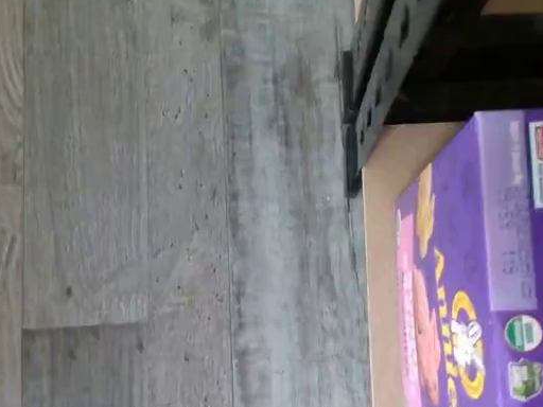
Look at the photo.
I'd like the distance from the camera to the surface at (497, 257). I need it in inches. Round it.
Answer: 7 in
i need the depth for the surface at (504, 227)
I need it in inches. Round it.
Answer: 7 in
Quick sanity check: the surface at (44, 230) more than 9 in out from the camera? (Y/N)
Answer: Y
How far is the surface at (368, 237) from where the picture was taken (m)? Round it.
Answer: 0.38 m
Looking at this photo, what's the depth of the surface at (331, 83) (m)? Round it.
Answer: 0.47 m
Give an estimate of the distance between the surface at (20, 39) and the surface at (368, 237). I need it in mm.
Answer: 295 mm
